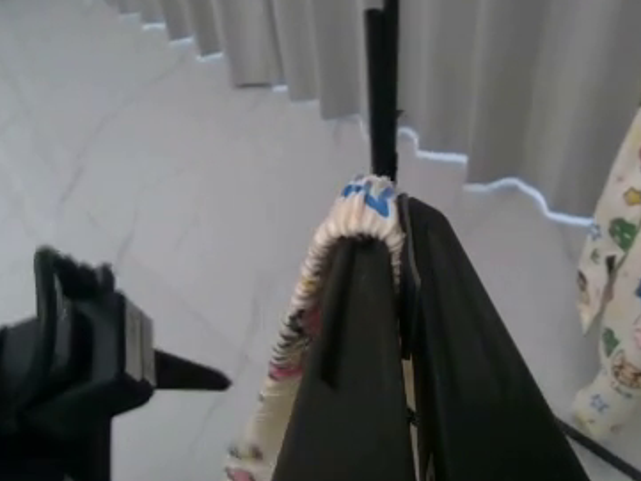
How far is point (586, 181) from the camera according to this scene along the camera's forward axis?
1.342 m

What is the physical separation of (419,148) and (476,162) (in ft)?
0.710

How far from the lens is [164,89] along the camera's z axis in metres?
2.026

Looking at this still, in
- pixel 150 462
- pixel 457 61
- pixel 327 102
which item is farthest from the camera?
pixel 327 102

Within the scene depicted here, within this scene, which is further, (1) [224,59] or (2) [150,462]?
(1) [224,59]

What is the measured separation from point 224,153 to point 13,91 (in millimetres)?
921

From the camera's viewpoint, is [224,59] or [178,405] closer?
[178,405]

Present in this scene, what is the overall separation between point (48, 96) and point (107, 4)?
0.739m

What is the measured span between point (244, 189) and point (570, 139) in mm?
862

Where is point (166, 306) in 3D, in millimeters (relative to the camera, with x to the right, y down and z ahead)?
(-361, 152, 1358)

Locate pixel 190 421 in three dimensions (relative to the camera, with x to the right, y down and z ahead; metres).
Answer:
(-0.258, 0.357, 1.155)

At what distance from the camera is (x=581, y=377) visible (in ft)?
3.772

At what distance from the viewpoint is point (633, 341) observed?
640 mm

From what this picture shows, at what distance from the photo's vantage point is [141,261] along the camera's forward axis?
1458 millimetres

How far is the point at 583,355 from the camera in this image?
118.2 centimetres

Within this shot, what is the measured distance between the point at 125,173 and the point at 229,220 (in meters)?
0.401

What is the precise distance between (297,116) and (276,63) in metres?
0.220

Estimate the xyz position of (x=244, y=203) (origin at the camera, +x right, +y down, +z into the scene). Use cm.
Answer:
(-21.2, -10.3, 159.0)

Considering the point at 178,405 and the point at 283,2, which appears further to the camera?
the point at 283,2

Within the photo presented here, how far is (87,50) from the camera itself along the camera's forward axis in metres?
2.248

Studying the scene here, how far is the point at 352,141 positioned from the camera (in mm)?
1743

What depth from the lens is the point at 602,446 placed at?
3.441ft

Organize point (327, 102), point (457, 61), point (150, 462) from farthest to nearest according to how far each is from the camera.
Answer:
point (327, 102) > point (457, 61) > point (150, 462)
